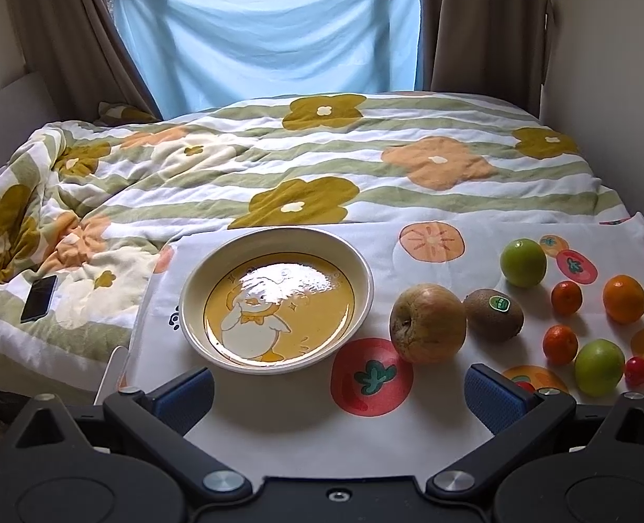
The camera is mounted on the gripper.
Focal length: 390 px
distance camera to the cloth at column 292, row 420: 316 mm
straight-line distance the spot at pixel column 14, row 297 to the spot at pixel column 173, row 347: 642 mm
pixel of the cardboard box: not in frame
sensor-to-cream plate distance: 415 mm
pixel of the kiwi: column 494, row 313
